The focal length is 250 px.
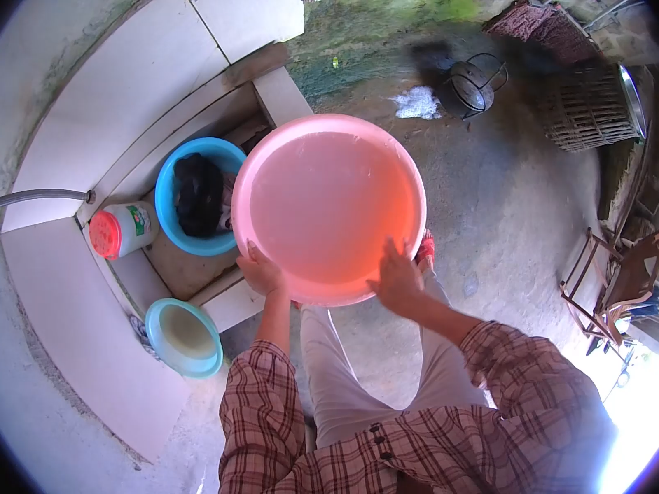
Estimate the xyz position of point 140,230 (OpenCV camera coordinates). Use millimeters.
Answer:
(-627, -45, 668)

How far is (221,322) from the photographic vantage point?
67.8cm

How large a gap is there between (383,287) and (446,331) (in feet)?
0.504

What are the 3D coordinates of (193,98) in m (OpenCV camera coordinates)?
(-0.378, -0.400, 0.536)

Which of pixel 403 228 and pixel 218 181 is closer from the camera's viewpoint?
pixel 403 228

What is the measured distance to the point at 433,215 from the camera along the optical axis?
1.039 m

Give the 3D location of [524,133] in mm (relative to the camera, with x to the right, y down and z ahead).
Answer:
(1115, -627, 1021)

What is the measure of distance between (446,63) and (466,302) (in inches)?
47.85

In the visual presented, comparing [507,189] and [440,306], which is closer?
[440,306]

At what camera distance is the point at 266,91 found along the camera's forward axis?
545 mm

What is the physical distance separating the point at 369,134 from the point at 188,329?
2.415ft

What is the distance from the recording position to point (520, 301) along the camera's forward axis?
1.197 metres

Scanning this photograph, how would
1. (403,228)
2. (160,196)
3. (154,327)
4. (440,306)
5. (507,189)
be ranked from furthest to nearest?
(507,189)
(160,196)
(154,327)
(403,228)
(440,306)

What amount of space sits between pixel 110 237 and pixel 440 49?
1.532m

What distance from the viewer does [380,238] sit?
0.534 meters

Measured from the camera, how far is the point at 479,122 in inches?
38.83

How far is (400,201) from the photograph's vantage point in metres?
0.525

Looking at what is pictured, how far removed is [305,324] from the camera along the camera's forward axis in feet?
2.880

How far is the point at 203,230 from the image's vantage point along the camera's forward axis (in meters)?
0.750

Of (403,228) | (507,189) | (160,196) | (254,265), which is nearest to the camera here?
(254,265)

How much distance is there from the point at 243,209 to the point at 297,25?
20.43 inches

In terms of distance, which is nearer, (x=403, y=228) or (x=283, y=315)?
(x=283, y=315)

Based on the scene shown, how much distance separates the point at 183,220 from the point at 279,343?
1.815 feet
